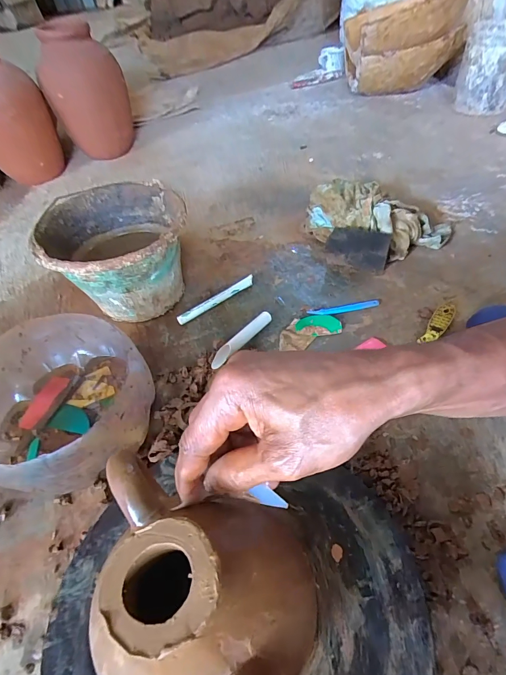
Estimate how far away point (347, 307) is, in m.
0.661
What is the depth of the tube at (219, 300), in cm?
70.3
